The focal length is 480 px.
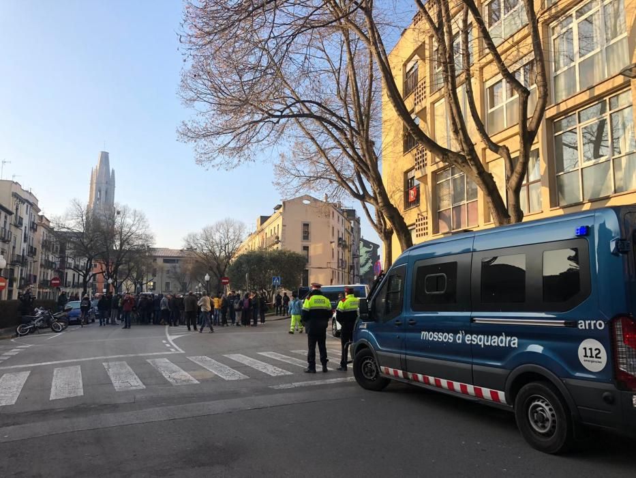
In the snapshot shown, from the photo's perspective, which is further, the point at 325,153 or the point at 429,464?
the point at 325,153

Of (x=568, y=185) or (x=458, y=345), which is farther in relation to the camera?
(x=568, y=185)

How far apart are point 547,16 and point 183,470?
15728 mm

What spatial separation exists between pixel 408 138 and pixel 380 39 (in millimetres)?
11638

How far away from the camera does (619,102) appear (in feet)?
40.8

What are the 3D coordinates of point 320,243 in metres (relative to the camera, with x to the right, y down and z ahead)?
(0.40, 0.65, 70.38)

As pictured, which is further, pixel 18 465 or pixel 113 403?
pixel 113 403

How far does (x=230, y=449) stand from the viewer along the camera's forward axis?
16.0 feet

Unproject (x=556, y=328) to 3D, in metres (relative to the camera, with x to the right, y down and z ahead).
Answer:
(2.34, 0.87, 4.67)

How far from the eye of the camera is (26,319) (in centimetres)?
1986

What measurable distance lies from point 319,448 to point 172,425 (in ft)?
6.46

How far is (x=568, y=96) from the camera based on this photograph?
46.1 feet

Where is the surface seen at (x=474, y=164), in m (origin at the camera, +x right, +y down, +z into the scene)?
(3.59, -1.71, 10.91)

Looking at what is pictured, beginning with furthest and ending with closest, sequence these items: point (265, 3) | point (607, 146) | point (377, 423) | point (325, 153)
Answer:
point (325, 153)
point (607, 146)
point (265, 3)
point (377, 423)

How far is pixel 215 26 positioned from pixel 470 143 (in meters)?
6.25

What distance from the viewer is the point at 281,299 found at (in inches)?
1382

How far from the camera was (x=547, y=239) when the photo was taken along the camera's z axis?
4.96m

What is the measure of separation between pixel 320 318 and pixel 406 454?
4813mm

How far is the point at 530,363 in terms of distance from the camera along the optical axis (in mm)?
4883

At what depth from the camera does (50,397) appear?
738 centimetres

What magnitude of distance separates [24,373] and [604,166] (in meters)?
14.8

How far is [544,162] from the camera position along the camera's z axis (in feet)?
48.2

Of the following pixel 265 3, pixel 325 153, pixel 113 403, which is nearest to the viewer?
pixel 113 403
